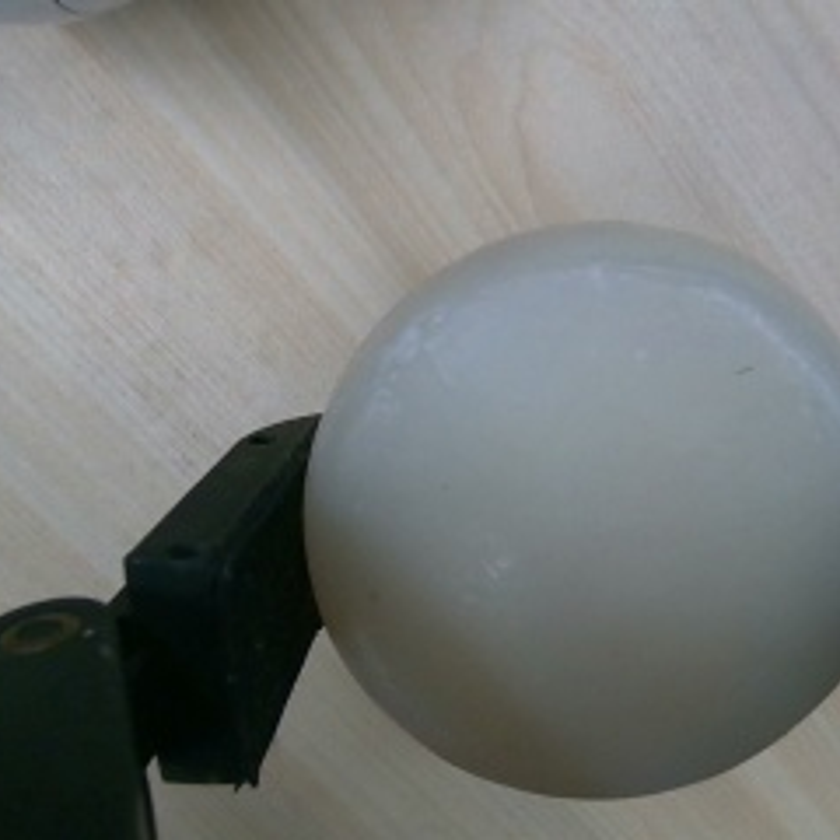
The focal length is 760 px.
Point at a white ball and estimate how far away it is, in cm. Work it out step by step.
Pixel: (600, 488)
Endpoints: (395, 717), (806, 306)
Size in the image = sqrt((806 - 395)**2 + (717 - 306)**2) = 581 px
Real size ~ 6.3 cm
Distance = focal length * real size / size in the image = 760 * 6.3 / 581 = 8.2 cm
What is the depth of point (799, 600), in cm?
7.8
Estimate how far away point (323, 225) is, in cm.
16.1
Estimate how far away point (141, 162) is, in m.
0.15
